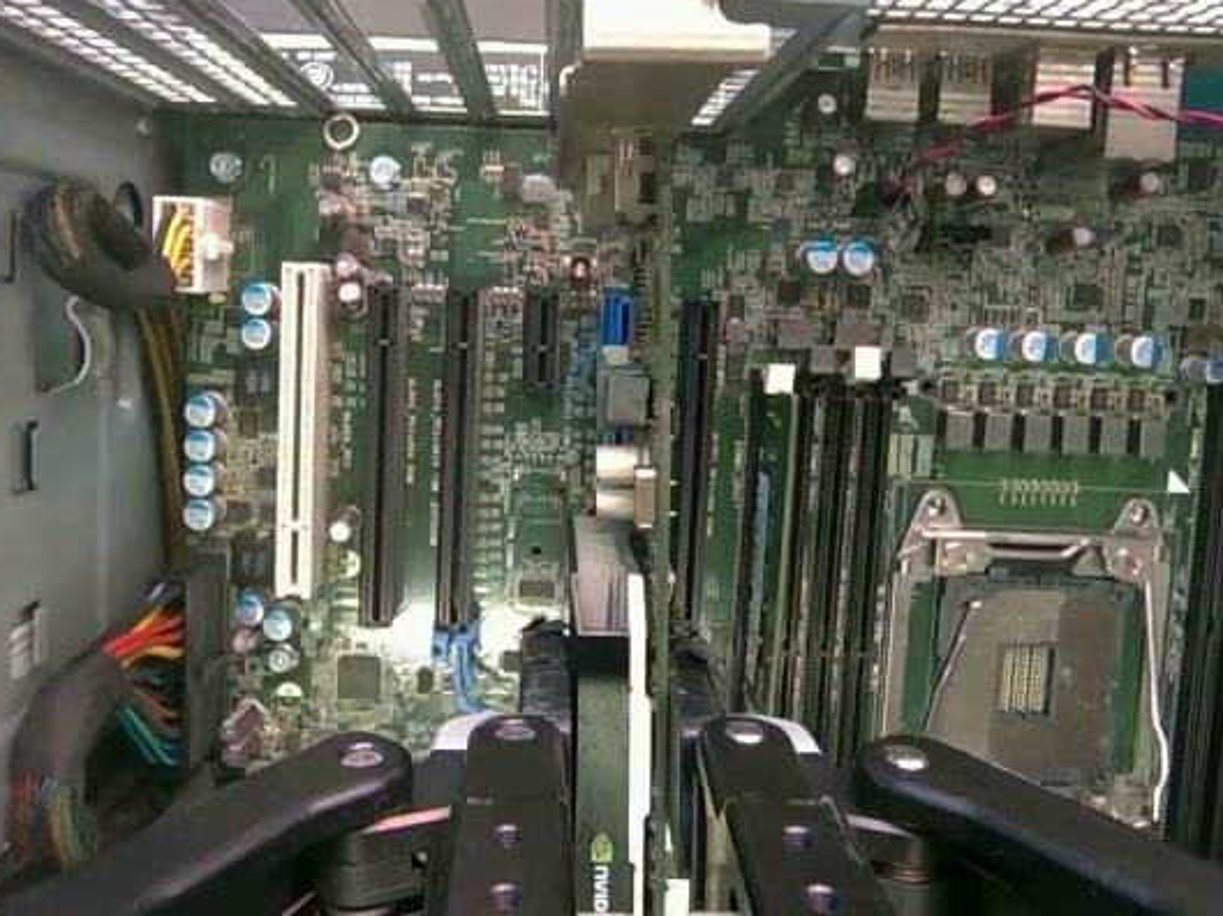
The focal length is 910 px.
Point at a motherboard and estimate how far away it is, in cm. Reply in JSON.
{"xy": [891, 394], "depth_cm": 23.0}
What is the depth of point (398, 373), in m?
0.241
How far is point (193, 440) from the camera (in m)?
0.236
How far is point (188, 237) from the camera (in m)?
0.216
